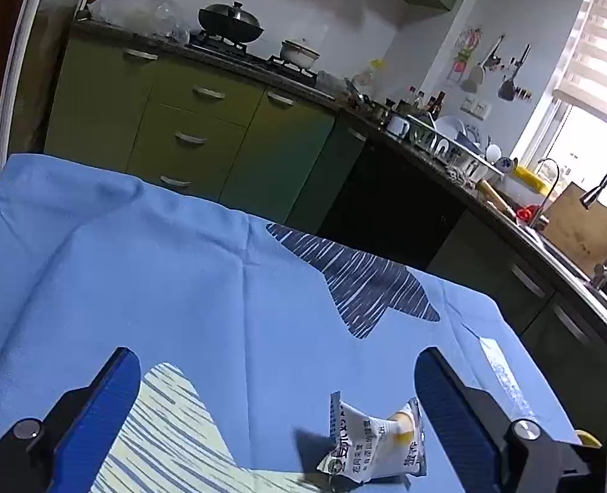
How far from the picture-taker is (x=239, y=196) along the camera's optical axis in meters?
1.78

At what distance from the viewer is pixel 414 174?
128.0cm

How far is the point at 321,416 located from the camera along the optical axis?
23.3 centimetres

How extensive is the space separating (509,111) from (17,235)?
6.184 ft

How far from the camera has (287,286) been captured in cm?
33.7

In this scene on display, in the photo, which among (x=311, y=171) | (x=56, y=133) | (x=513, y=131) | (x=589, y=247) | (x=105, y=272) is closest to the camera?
(x=105, y=272)

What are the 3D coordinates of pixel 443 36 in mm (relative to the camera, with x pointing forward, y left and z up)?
(1790, -817, 1197)

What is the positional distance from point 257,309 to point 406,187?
112.7cm

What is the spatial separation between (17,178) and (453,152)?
4.871ft

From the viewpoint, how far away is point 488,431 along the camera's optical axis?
72 millimetres

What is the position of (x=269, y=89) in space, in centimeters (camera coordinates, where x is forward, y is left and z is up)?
(152.4, 14.1, 68.6)

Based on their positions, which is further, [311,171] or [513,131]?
[311,171]

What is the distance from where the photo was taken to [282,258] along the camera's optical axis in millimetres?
361

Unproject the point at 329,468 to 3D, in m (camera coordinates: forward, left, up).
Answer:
(0.183, -0.016, -0.124)

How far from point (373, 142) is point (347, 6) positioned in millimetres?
1068

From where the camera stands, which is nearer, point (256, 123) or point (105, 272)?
point (105, 272)

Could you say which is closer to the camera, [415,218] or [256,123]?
[415,218]

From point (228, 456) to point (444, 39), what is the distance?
2.22m

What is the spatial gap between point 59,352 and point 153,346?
0.06 m

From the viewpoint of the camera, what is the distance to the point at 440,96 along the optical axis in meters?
1.77

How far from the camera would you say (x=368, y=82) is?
219.0cm

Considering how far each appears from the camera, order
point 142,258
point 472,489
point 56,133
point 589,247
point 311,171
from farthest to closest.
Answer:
point 311,171 → point 56,133 → point 589,247 → point 142,258 → point 472,489

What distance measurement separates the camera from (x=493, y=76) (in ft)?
5.22
